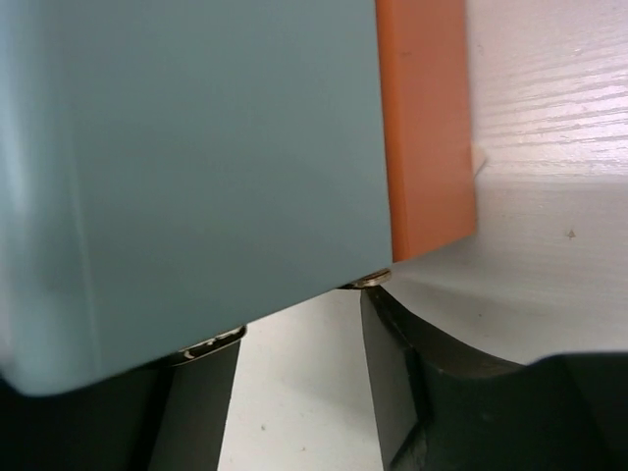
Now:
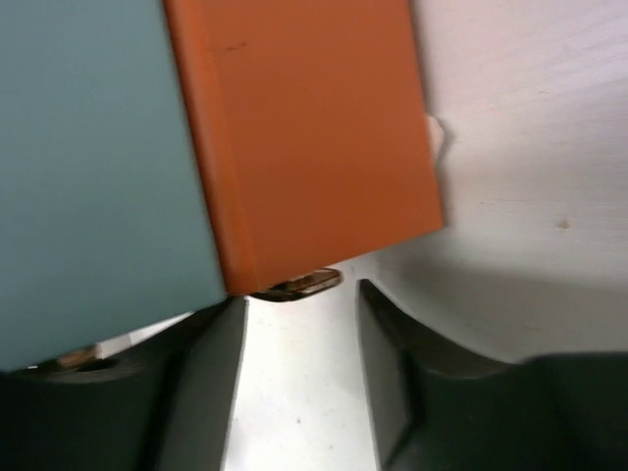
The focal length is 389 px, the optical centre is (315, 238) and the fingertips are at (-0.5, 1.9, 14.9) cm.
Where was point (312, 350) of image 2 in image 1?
[296, 353]
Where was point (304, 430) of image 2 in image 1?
[271, 436]
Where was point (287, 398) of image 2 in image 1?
[254, 405]
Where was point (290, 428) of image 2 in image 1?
[253, 436]
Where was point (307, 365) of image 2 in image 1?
[286, 369]
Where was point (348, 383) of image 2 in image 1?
[324, 387]
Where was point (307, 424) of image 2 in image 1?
[276, 430]
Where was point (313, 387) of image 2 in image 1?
[289, 390]
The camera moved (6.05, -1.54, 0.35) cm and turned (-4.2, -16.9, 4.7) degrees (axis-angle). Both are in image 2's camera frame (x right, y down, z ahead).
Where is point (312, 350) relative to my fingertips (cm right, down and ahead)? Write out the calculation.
Match in image 1: (296, 353)
Lens distortion: small
Without the rotation = (296, 353) rotated by (4.2, 16.9, -4.7) degrees = (421, 322)
Shift in x = 421 - 312 = 109 px
Pixels from centre = 421 - 315 = 106 px
Depth = (focal length * move right - pixels from centre * move ahead) / shift = (389 * 6.05 - 106 * 0.35) / 109 = (2353.45 - 37.1) / 109 = 2316.35 / 109 = 21.3 cm
Right of the camera = (x - centre x) * depth / focal length = (312 - 315) * 21.3 / 389 = -0.2 cm
Down from the camera = (y - centre y) * depth / focal length = (350 - 238) * 21.3 / 389 = 6.1 cm
Offset = (right, down, depth) - fingertips = (-0.2, 6.1, 21.3) - (-0.5, 1.9, 14.9) = (0.3, 4.2, 6.4) cm
Between the fingers? no
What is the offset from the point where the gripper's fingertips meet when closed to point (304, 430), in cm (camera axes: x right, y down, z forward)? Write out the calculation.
Match in image 1: (271, 436)
Lens distortion: small
Without the rotation = (271, 436) rotated by (4.2, 16.9, -4.7) degrees = (401, 402)
Shift in x = 401 - 304 = 97 px
Pixels from centre = 401 - 315 = 86 px
Depth = (focal length * move right - pixels from centre * move ahead) / shift = (389 * 6.05 - 86 * 0.35) / 97 = (2353.45 - 30.1) / 97 = 2323.35 / 97 = 24.0 cm
Right of the camera = (x - centre x) * depth / focal length = (304 - 315) * 24.0 / 389 = -0.7 cm
Down from the camera = (y - centre y) * depth / focal length = (430 - 238) * 24.0 / 389 = 11.8 cm
Offset = (right, down, depth) - fingertips = (-0.7, 11.8, 24.0) - (-0.5, 1.9, 14.9) = (-0.2, 9.9, 9.1) cm
Between the fingers? no
